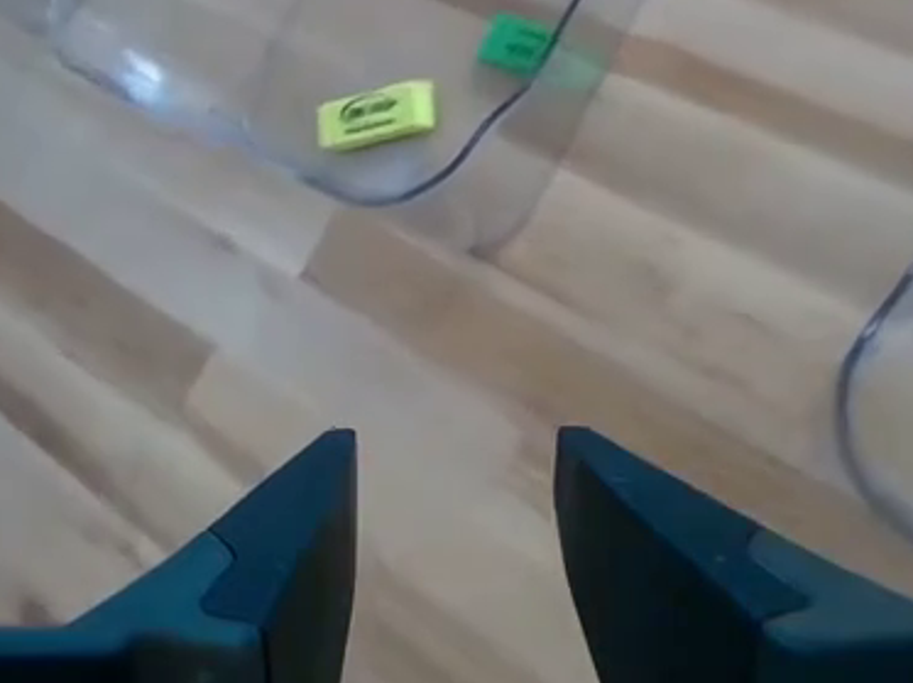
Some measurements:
How close are the fingertips to the green eraser at 512,50, distance-wise (centimetres)? No need to be exact. Number only. -> 25
Does the hand's line of travel pass the yellow eraser at 378,116 at a distance of 4 centimeters or less? (Y/N) -> Y.
What distance separates the yellow eraser at 378,116 from the camera (centimetres)? No need to be exact. Number only. -> 33
